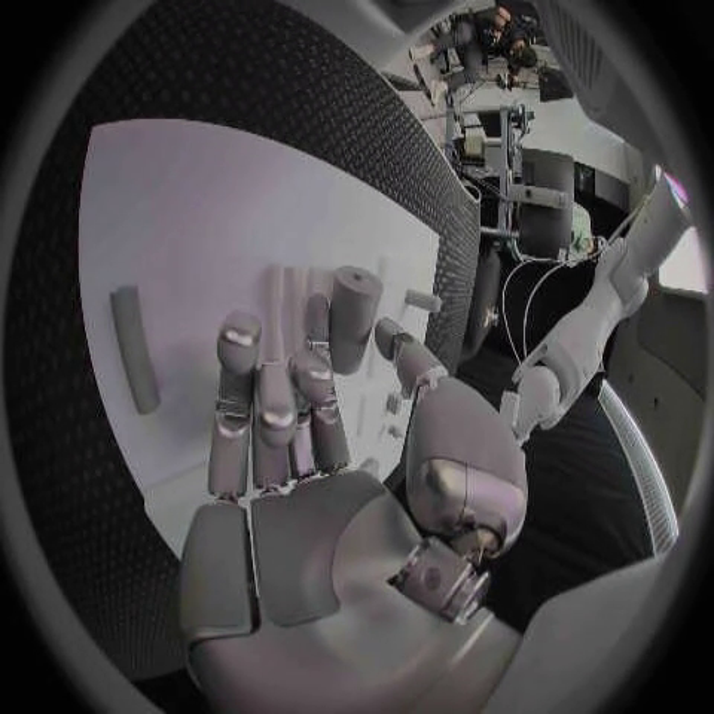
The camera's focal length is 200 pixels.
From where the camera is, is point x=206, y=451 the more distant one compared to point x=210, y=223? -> Yep.
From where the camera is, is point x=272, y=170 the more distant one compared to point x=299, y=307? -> Nope.
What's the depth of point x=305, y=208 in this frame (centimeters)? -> Approx. 12.1 cm.
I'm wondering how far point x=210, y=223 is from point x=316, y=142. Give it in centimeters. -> Approx. 9.0 cm.
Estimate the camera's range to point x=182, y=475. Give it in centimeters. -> Approx. 9.9 cm.
